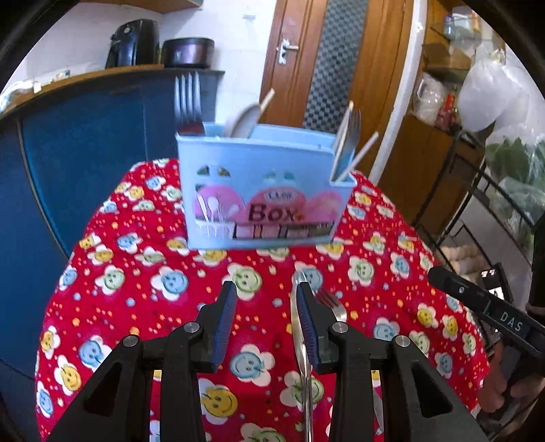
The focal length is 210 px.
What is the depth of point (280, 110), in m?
1.170
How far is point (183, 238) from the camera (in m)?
0.259
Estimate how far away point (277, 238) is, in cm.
24.6
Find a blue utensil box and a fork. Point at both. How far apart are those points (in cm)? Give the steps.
Blue utensil box: at (264, 190), depth ≈ 19.5 cm
Fork: at (188, 114), depth ≈ 14.2 cm
Offset in the image plane ≈ 8.3 cm
Depth offset = 19.5 - 14.2 = 5.3 cm
Distance = √(offset in the image plane² + depth offset²) = √(8.3² + 5.3²) = 9.8 cm
